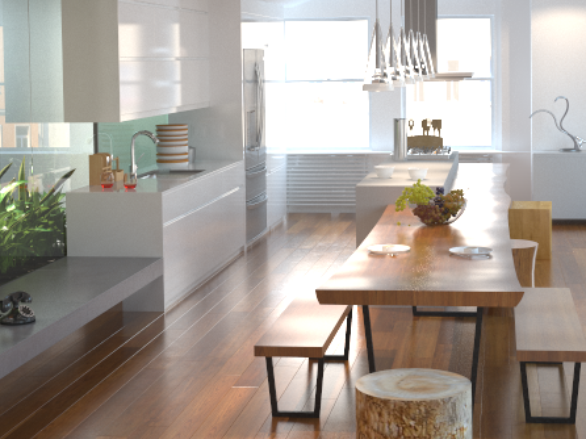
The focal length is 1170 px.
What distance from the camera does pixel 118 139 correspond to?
9.16 m

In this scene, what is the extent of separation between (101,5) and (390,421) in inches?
170

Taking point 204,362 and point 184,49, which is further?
point 184,49

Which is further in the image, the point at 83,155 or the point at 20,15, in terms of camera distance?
the point at 83,155

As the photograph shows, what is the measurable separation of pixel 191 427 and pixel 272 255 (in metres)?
4.73

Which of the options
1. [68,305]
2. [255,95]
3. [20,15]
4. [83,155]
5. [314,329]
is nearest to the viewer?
[314,329]

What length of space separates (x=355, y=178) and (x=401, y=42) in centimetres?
583

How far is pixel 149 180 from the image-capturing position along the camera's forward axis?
872 cm

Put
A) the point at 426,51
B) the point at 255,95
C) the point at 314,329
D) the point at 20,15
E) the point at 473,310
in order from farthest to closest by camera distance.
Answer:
the point at 255,95
the point at 426,51
the point at 473,310
the point at 20,15
the point at 314,329

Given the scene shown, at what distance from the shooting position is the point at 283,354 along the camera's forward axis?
541 cm

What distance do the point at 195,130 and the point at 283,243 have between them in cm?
135

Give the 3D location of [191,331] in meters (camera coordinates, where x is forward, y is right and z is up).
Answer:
(7.44, -0.63, -0.69)

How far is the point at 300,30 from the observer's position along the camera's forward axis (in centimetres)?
1287

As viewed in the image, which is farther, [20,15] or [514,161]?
[514,161]

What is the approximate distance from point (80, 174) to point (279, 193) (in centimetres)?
394

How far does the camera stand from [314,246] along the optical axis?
419 inches

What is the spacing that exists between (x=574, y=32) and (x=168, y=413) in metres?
7.44

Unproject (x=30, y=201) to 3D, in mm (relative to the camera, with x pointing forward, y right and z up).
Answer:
(7507, -1652, 119)

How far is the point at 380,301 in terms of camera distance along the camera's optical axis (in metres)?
5.02

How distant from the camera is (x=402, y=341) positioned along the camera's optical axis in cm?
705

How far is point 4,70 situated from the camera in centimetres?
706

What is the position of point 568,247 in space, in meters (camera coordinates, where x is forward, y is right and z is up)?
(10.26, 2.44, -0.25)

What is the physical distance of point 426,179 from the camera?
825 centimetres
